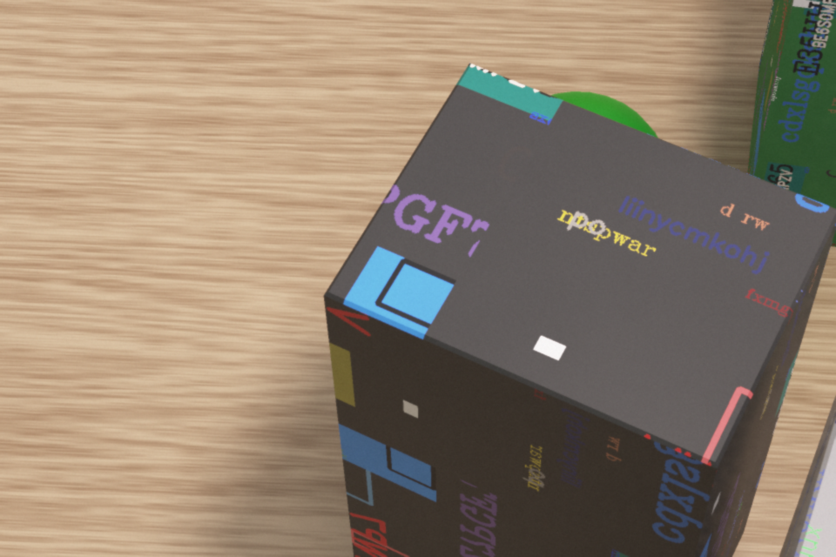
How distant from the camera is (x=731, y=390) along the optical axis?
0.39 meters

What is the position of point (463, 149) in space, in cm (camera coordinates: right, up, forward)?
(1.0, 2.8, 42.6)

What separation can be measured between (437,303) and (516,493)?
0.194 feet

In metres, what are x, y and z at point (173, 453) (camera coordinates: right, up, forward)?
(-0.072, -0.052, 0.577)

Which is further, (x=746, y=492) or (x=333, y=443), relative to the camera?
(x=333, y=443)

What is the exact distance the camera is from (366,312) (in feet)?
1.33

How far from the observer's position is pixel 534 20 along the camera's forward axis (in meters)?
0.66

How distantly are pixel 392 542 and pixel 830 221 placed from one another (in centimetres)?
15.2

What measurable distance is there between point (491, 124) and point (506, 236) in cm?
2.9

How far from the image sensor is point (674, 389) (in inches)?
15.51

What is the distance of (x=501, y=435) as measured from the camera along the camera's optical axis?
42.1 cm

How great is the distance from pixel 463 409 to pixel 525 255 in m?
0.04

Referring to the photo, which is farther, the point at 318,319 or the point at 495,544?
the point at 318,319

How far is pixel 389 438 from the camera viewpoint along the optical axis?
45.0 centimetres

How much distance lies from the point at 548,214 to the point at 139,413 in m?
0.21

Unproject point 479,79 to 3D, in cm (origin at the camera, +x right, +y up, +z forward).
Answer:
(1.4, 4.4, 43.5)

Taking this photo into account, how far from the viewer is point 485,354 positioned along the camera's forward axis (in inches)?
15.70

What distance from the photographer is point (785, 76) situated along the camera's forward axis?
543 millimetres

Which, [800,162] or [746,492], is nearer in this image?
[746,492]

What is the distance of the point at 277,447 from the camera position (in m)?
0.58

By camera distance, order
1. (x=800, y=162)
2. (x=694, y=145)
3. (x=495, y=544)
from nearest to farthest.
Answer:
(x=495, y=544)
(x=800, y=162)
(x=694, y=145)

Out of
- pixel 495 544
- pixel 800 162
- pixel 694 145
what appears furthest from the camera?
pixel 694 145

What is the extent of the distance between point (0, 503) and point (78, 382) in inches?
1.75
